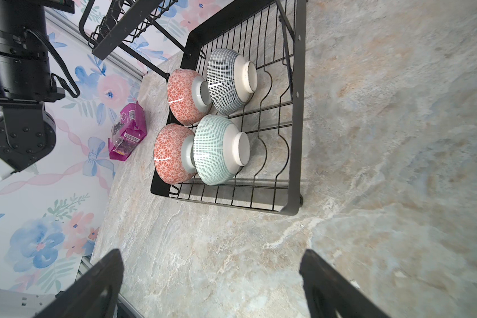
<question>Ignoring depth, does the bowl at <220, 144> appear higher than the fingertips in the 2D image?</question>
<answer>yes</answer>
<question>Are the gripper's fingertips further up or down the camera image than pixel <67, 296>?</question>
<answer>up</answer>
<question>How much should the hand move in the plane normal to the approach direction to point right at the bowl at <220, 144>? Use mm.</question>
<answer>right: 8 mm / down: 28 mm</answer>
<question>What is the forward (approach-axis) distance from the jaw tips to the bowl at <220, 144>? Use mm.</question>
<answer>194 mm</answer>
